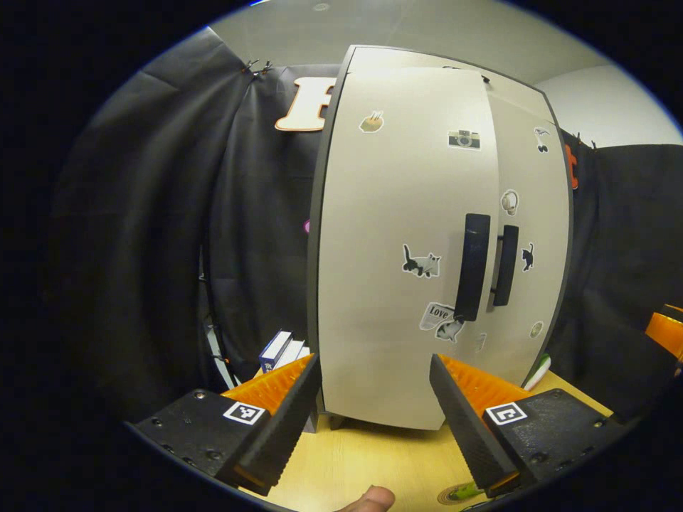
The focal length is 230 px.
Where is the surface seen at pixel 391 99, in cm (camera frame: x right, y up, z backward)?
(6.4, 27.4, -26.4)

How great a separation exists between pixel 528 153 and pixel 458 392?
0.429 m

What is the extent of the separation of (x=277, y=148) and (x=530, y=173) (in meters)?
0.707

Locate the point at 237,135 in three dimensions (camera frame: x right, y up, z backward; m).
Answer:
(-0.381, 0.466, -0.625)

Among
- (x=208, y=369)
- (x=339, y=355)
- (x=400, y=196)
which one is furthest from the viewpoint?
(x=208, y=369)

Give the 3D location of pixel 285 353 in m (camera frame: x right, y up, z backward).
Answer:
(-0.142, -0.261, -0.488)

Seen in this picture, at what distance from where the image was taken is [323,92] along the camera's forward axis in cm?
60.4

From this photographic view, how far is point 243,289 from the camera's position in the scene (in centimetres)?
71.3

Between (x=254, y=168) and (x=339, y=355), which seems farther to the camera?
(x=254, y=168)

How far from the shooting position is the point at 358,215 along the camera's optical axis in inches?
11.85

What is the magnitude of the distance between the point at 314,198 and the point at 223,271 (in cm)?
51.9

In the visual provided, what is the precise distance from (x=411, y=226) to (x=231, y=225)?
1.964 feet

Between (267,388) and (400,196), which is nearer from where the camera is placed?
(267,388)

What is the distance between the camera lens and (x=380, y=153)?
0.281 metres

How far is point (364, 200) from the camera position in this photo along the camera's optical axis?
11.66 inches

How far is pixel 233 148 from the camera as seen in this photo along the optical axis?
63.0 centimetres

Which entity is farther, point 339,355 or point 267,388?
point 339,355

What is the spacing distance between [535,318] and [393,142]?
43.3cm

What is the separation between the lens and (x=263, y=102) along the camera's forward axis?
0.626m

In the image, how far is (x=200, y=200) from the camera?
0.575 meters

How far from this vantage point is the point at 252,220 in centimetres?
69.3

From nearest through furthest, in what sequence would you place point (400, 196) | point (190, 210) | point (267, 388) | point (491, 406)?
point (491, 406) < point (267, 388) < point (400, 196) < point (190, 210)

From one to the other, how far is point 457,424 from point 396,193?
0.282 m
